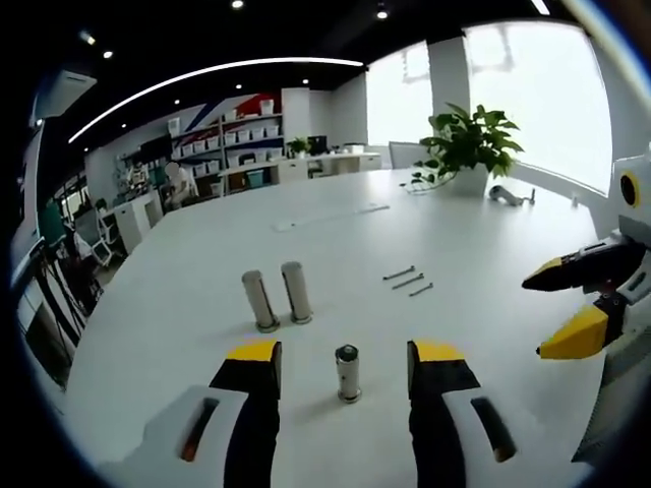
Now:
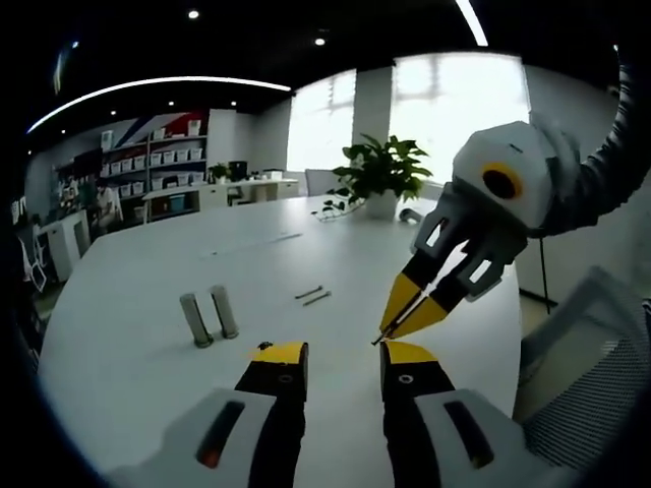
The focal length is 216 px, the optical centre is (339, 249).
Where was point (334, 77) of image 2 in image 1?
[405, 50]
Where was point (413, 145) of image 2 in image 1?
[502, 117]
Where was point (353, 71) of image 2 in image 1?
[423, 43]
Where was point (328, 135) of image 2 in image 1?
[408, 108]
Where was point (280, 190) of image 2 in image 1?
[362, 163]
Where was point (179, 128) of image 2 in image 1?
[251, 108]
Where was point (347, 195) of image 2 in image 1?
[436, 168]
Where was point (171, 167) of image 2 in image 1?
[247, 145]
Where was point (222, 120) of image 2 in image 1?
[295, 98]
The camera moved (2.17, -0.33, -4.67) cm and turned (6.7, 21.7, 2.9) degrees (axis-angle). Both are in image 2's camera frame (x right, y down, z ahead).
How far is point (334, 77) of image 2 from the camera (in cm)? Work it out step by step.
Same point in image 1: (405, 50)
Lens distortion: too large to triangulate
Estimated depth ≈ 308.9 cm
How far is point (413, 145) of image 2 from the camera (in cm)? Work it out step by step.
Same point in image 1: (502, 117)
Lens distortion: too large to triangulate
Estimated depth ≈ 75.1 cm
